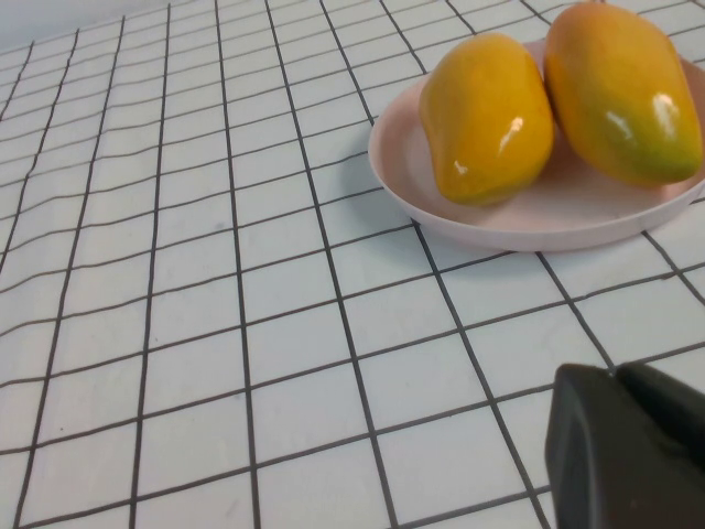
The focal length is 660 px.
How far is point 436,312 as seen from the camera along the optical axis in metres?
0.302

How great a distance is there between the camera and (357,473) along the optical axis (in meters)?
0.251

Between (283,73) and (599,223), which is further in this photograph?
(283,73)

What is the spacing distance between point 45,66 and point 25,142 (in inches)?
6.06

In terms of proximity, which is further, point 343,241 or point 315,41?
point 315,41

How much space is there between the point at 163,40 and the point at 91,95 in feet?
0.325

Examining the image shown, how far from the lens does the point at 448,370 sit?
0.277m

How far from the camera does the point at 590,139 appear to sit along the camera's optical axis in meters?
0.309

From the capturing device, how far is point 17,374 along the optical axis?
332 millimetres

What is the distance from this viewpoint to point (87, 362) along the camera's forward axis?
32.7cm

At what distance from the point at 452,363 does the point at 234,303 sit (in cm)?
11.8

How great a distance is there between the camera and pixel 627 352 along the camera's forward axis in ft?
0.871

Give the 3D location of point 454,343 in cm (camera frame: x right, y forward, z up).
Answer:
(4.6, 28.7, -3.0)

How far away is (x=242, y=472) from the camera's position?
0.263 meters

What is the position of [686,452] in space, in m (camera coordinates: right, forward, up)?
(0.042, 0.084, -0.022)

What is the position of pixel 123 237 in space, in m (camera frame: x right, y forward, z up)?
(-0.134, 0.400, 0.021)

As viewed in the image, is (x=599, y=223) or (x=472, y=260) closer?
(x=599, y=223)

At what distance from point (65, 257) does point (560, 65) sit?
295 mm

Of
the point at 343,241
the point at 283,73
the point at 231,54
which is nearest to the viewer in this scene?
the point at 343,241

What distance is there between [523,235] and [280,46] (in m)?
0.338

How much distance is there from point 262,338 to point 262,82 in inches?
10.71

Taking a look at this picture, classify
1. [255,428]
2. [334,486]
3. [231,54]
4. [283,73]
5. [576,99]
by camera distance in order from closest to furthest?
[334,486], [255,428], [576,99], [283,73], [231,54]

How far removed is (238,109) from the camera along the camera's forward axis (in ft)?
1.610
